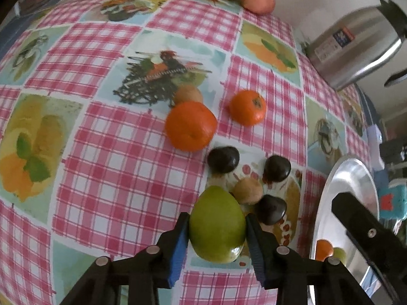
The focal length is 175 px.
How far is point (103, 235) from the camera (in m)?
0.11
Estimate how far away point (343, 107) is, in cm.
27.1
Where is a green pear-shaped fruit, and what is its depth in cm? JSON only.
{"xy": [215, 232], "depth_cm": 9.4}
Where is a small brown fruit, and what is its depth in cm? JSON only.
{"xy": [247, 191], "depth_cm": 14.0}
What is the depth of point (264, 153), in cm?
17.5
